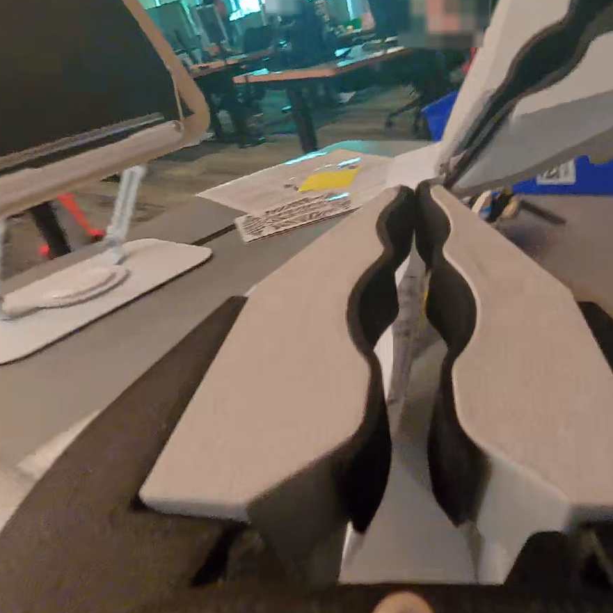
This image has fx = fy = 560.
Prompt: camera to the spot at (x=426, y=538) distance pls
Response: 255 mm.

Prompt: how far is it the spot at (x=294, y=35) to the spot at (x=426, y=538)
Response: 2742 mm.

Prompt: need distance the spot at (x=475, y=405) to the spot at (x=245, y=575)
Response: 34 mm.

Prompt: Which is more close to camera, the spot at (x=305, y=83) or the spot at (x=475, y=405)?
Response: The spot at (x=475, y=405).

